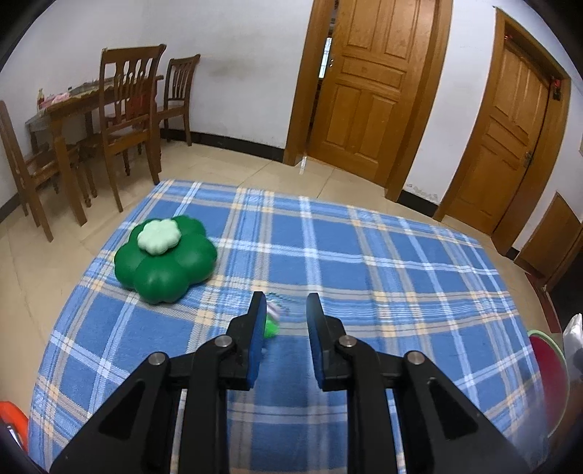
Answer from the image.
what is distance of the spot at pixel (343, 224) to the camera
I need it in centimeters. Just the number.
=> 28
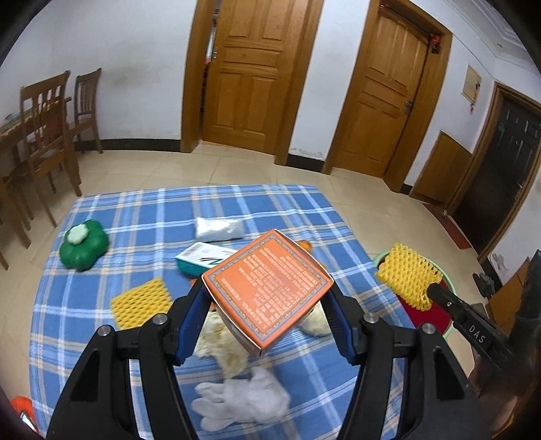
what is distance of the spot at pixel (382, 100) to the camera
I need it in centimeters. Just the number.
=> 157
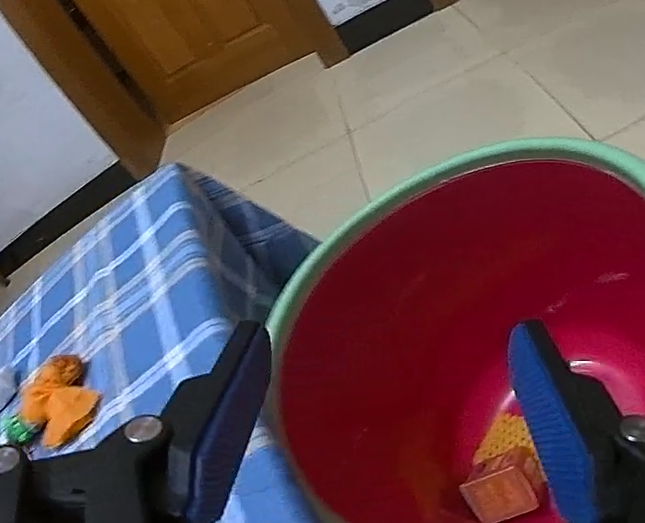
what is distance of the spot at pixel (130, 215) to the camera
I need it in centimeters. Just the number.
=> 45
